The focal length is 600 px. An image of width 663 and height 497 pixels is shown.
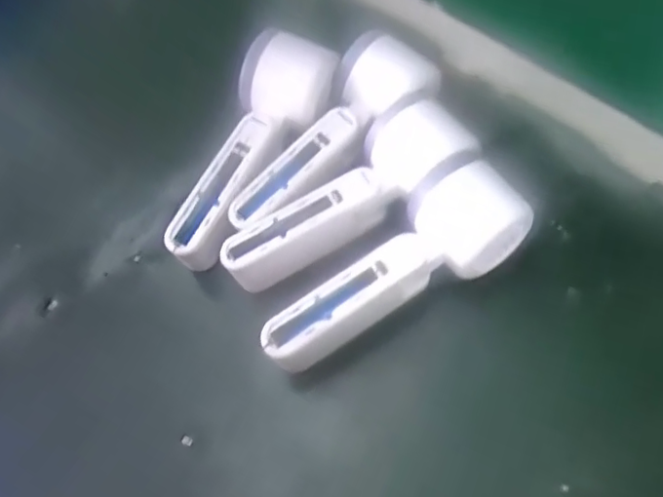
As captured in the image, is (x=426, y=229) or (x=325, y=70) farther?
(x=325, y=70)

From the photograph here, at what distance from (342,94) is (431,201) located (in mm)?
102

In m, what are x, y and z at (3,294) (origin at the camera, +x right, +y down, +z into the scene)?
(-0.208, 0.029, 0.399)

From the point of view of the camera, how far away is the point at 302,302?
326mm

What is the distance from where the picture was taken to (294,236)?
352 millimetres

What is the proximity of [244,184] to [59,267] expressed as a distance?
13.9 centimetres

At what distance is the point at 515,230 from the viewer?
1.119ft

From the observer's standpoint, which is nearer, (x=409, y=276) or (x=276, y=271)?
(x=409, y=276)

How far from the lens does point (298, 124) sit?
0.39 m

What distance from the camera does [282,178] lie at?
37.3cm

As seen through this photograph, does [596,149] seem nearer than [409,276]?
No

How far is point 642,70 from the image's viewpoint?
0.79m

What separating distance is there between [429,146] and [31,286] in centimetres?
26.9

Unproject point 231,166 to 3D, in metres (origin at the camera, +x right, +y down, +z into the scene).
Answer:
(-0.061, -0.051, 0.375)

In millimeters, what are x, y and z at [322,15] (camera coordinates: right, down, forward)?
(-7, -188, 487)

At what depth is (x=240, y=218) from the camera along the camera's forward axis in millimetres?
362

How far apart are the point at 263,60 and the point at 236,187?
0.274 feet

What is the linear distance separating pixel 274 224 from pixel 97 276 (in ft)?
0.41

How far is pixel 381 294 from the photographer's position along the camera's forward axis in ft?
1.08

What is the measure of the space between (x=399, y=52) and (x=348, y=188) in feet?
0.35

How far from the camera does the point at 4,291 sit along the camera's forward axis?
1.308 ft
